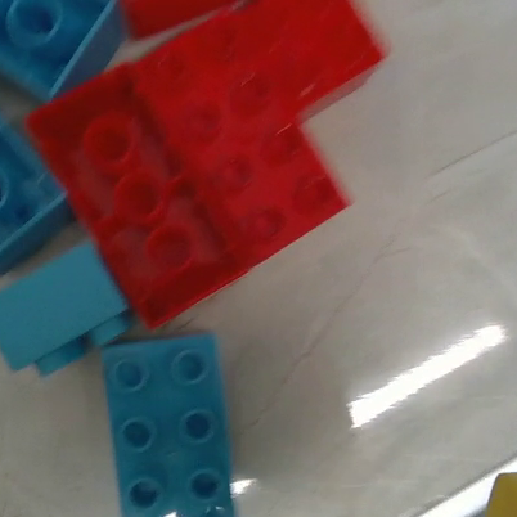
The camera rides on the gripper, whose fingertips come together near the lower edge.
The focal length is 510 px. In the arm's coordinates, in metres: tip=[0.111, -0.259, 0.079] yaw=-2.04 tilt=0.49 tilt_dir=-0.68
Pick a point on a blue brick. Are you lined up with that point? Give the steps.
Blue brick: pixel (171, 448)
Where the gripper would land: (215, 442)
Error right in the picture ≈ -0.013 m
Error up in the picture ≈ -0.002 m
Picture right, in the arm's axes = (cos(yaw), sin(yaw)) = (cos(-2.04), sin(-2.04)) = (-0.452, -0.892)
Picture up, in the arm's axes = (-sin(yaw), cos(yaw)) = (0.892, -0.452)
Move = error right × picture right + error up × picture up = -0.013 × (-0.452, -0.892) + (-0.002) × (0.892, -0.452) = (0.004, 0.013) m
Goal = tip + move = (0.111, -0.259) + (0.004, 0.013) = (0.115, -0.246) m
Distance to move = √(0.004² + 0.013²) = 0.014 m
Lined up (within 0.02 m)? 0.014 < 0.02, so yes
